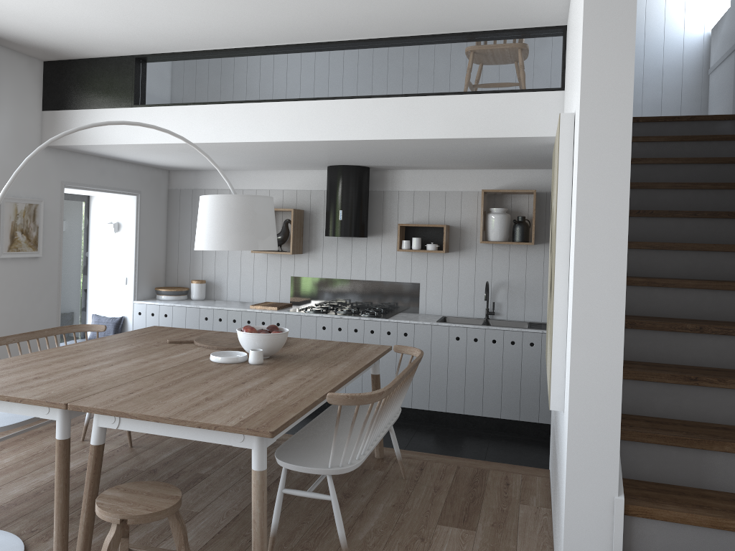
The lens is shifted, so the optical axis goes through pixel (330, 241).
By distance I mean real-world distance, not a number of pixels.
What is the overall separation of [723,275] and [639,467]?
142 cm

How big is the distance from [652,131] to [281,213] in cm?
351

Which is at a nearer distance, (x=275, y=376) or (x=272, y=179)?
(x=275, y=376)

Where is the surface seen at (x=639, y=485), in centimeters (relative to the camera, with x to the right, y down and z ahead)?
(119, 94, 244)

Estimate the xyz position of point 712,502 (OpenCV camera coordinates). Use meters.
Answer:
(1.38, 0.94, 2.29)

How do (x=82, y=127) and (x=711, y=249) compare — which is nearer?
(x=82, y=127)

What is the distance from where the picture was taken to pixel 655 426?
2.57 meters

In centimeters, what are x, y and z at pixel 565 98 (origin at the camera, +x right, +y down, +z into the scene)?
(141, -86, 383)

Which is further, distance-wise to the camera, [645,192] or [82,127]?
[645,192]

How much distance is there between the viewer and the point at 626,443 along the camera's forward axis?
2.51 m

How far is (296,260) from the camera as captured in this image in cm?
655

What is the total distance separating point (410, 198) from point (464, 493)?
311 cm

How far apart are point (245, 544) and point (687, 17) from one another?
5.40 metres

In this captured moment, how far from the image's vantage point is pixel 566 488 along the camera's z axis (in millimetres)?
2301

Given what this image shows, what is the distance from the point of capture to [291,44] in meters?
4.53

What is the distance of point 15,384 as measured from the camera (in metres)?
2.95

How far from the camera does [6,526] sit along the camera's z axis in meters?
3.14

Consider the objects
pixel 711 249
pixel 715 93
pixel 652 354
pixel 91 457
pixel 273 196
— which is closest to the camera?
pixel 91 457

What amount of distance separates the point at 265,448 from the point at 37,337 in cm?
233

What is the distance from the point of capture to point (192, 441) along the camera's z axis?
4.48m

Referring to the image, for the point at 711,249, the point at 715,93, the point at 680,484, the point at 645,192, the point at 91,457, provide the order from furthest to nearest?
1. the point at 715,93
2. the point at 645,192
3. the point at 711,249
4. the point at 91,457
5. the point at 680,484

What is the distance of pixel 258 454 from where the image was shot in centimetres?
245

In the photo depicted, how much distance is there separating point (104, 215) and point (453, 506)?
184 inches
